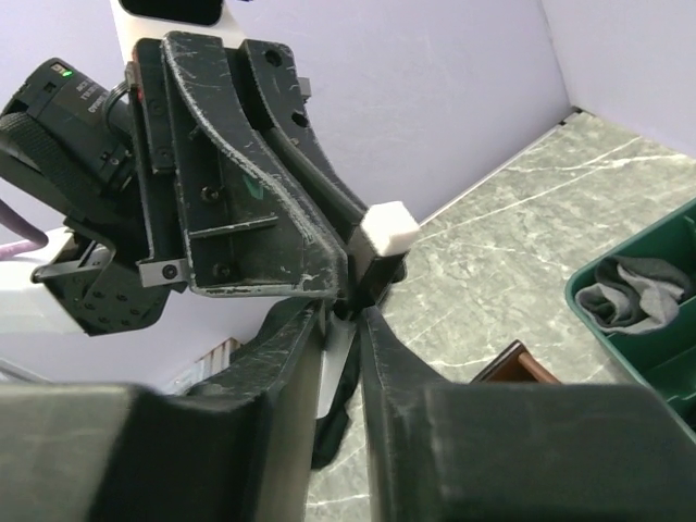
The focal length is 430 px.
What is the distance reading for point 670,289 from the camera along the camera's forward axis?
12.91 inches

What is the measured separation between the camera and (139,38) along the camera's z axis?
0.527ft

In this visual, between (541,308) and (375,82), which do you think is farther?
(375,82)

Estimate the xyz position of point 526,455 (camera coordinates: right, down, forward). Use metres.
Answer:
(0.012, 0.014, 0.031)

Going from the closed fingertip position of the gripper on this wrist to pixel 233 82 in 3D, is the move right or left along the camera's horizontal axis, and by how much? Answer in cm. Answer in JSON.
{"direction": "left", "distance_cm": 4.4}

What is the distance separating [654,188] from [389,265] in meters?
0.497

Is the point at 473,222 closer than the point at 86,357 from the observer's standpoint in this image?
Yes

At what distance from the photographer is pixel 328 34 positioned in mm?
559

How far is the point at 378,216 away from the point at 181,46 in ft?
0.360

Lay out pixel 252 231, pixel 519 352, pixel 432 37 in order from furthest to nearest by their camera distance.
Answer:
pixel 432 37 > pixel 519 352 > pixel 252 231

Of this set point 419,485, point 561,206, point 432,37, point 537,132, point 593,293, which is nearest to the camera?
point 419,485

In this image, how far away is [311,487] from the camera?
1.620 feet

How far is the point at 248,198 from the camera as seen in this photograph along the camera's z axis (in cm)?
15.4

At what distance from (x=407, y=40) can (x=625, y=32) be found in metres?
0.260

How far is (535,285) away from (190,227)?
0.426m

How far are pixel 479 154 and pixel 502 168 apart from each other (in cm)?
5.5

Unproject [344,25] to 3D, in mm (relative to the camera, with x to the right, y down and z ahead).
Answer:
(-16, -306, 557)

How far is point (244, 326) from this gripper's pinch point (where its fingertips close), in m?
0.691

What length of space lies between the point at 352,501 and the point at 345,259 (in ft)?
1.382

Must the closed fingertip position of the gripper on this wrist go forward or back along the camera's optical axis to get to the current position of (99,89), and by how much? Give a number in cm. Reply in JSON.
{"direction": "forward", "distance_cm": 7.2}

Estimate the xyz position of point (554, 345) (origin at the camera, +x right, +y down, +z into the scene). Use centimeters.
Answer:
(20.1, 8.8, 43.1)

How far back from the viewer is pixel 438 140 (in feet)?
2.204

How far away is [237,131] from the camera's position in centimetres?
14.8

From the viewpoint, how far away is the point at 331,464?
0.498 metres

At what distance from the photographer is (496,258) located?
550 millimetres

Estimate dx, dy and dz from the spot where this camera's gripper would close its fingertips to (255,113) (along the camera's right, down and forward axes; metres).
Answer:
(-0.034, -0.075, 0.017)

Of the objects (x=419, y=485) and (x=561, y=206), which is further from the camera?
(x=561, y=206)
